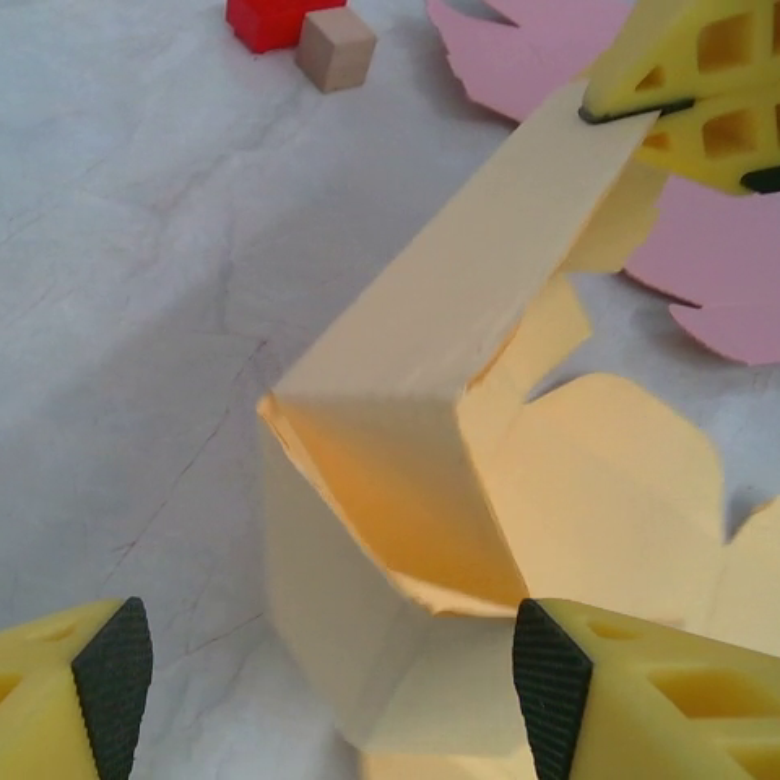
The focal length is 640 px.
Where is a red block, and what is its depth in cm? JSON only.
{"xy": [267, 25], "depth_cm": 34.8}
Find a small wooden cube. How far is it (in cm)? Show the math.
Location: (337, 44)
Edge pixels: (299, 39), (369, 59)
Apparent span = sqrt((369 - 299)**2 + (59 - 39)**2) = 73 px
Actual span ~ 4.0 cm
Distance = focal length * actual span / apparent span = 640 * 4.0 / 73 = 35.1 cm
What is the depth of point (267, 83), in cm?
35.1
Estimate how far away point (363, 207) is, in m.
0.317
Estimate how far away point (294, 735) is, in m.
0.194
